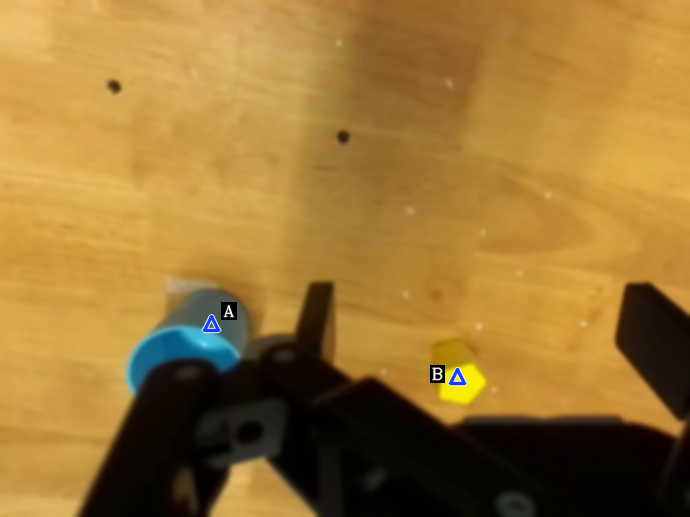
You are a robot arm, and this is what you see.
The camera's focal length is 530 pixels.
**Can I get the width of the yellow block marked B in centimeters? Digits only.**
4.3

